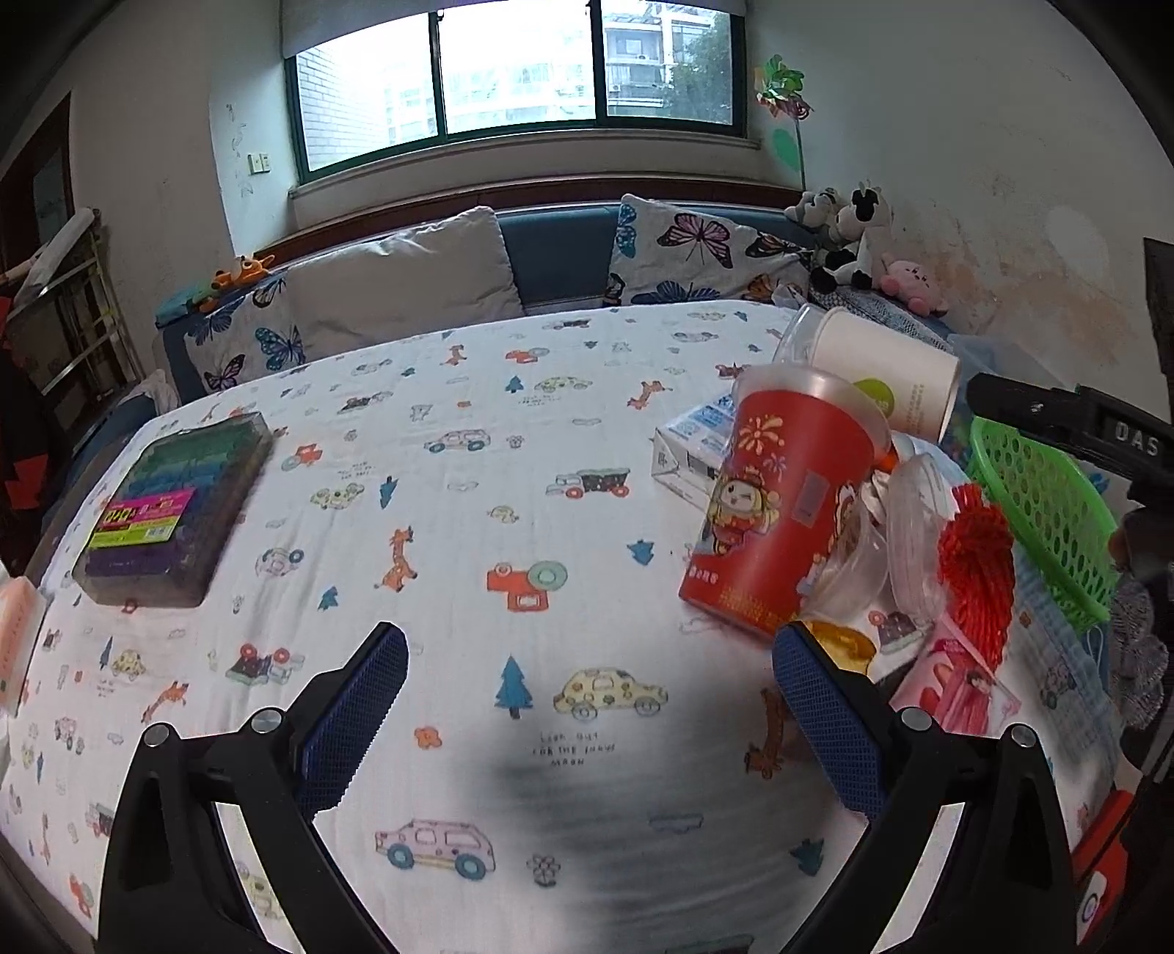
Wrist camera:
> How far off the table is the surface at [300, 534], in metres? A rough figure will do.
0.00m
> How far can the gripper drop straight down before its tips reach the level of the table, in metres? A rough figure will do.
0.09m
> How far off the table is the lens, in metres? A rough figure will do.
0.21m
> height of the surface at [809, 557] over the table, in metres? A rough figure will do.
0.06m
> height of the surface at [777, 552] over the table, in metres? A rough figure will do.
0.06m
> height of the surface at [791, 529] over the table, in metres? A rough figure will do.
0.07m
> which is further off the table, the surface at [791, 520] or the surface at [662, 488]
the surface at [791, 520]
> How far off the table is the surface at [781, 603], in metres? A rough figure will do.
0.05m
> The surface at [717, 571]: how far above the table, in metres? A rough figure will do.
0.05m
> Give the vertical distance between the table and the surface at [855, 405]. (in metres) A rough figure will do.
0.11m
